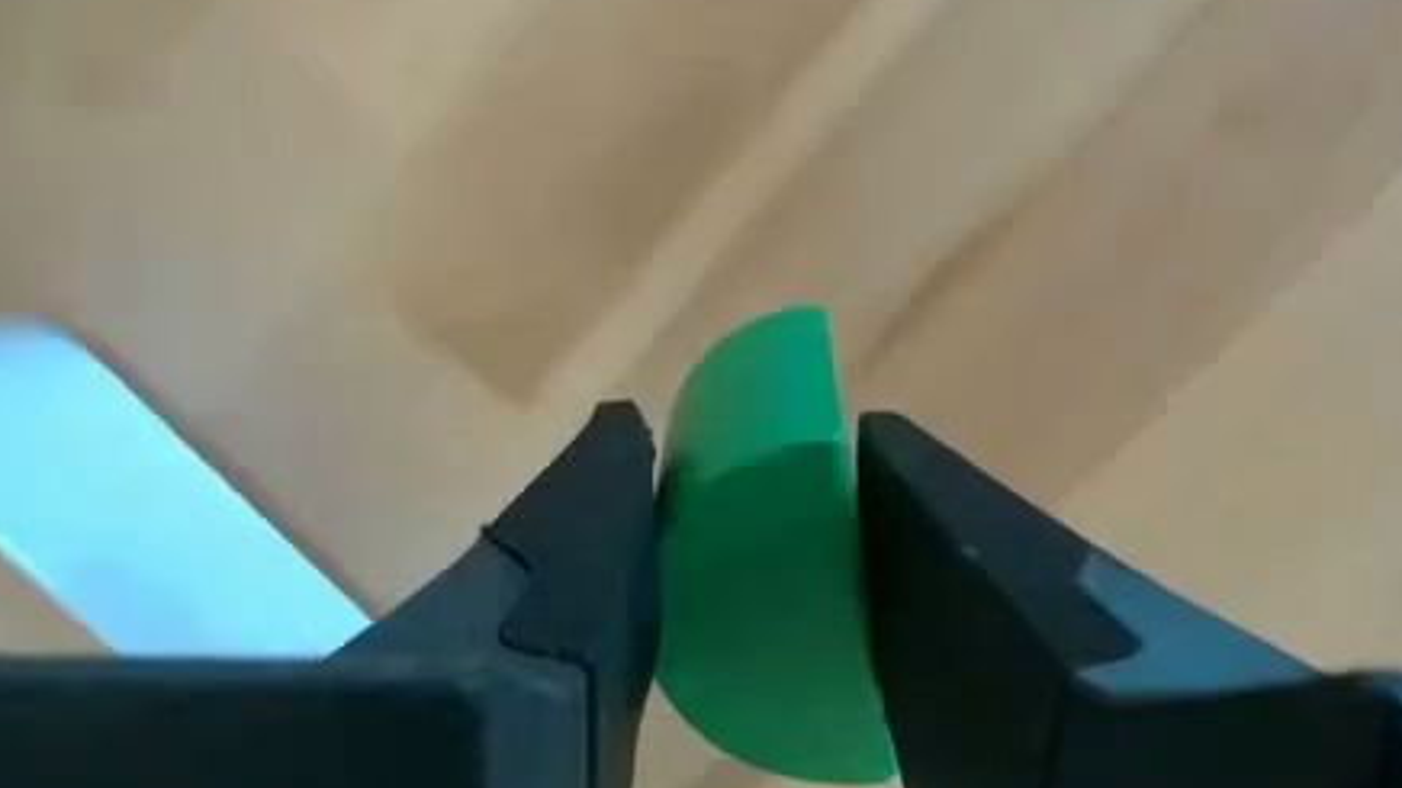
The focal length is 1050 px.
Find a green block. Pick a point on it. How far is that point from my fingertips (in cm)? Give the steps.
Where the fingertips would meet: at (759, 467), depth ≈ 11.0 cm
Green block: at (757, 419), depth ≈ 10.0 cm
Forward = object depth - fingertip depth = 10.0 - 11.0 = -1.0 cm
Right of the fingertips ≈ -0.1 cm
Down from the fingertips ≈ -0.6 cm
Total distance = √(forward² + right² + down²) = √((-1.0)² + (-0.1)² + (-0.6)²) = 1.2 cm
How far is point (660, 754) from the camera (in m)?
0.218
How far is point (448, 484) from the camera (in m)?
0.207
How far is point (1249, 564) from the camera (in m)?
0.202
